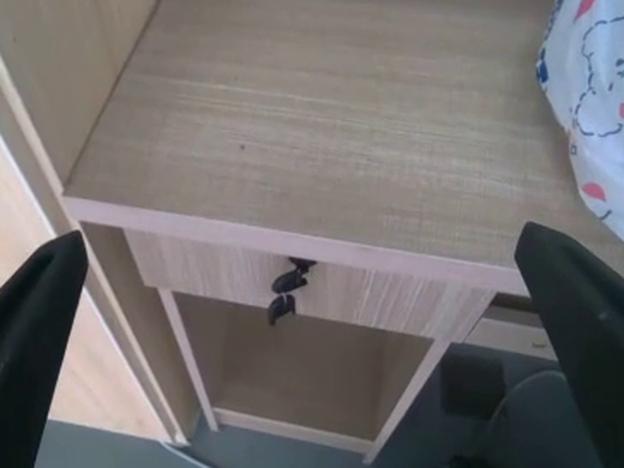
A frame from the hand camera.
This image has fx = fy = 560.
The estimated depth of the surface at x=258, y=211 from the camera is 388 millimetres.
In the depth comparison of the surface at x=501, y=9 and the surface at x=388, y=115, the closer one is the surface at x=388, y=115.
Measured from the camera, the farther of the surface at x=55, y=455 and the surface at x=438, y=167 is the surface at x=55, y=455.
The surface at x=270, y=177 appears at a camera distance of 406 millimetres.
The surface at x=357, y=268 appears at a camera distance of 400 millimetres.
